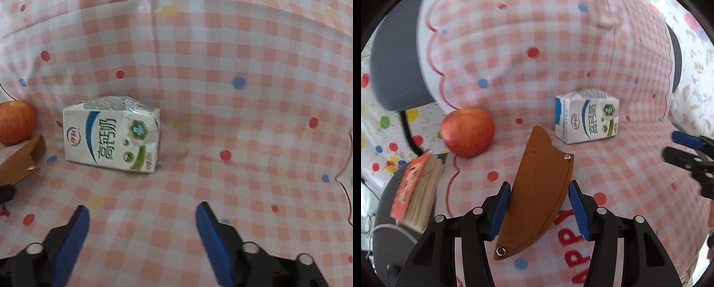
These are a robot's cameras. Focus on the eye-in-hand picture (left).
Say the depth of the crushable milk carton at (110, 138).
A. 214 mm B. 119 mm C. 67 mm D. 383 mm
A. 214 mm

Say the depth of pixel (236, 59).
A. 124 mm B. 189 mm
B. 189 mm

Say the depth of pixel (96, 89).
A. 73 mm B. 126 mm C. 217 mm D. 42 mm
C. 217 mm

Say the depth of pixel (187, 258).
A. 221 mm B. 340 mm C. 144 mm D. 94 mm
C. 144 mm

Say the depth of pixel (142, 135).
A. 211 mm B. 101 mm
A. 211 mm

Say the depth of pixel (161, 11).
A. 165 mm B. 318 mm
A. 165 mm

